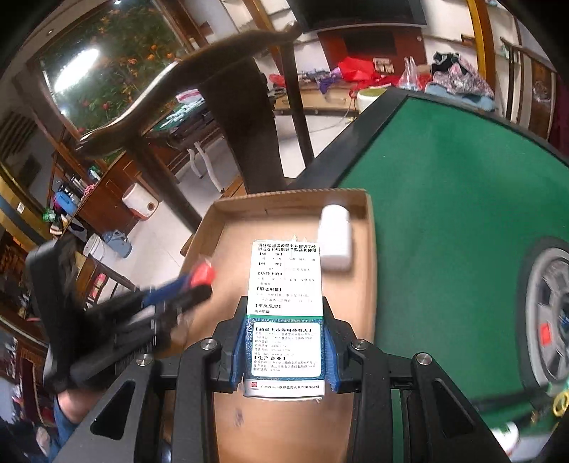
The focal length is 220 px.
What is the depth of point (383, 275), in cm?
20.3
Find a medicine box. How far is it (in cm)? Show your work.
Position in the image: (286, 285)
Opposite edges: (246, 318), (322, 318)
Size in the image = 322 - 246 = 76 px
True size ≈ 3.5 cm
Distance from the camera = focal length * true size / size in the image = 220 * 3.5 / 76 = 10.1 cm
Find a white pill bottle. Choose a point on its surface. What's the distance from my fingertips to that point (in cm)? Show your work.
Where the fingertips would meet: at (282, 306), depth ≈ 12.9 cm
White pill bottle: at (336, 237), depth ≈ 19.7 cm
Forward = object depth - fingertip depth = 19.7 - 12.9 = 6.8 cm
Right of the fingertips ≈ 5.1 cm
Down from the fingertips ≈ -4.4 cm
Distance = sqrt(forward^2 + right^2 + down^2) = sqrt(6.8^2 + 5.1^2 + (-4.4)^2) = 9.6 cm
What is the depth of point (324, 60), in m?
1.696
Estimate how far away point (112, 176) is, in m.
1.856
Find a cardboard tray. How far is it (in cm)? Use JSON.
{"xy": [228, 228], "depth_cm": 30.0}
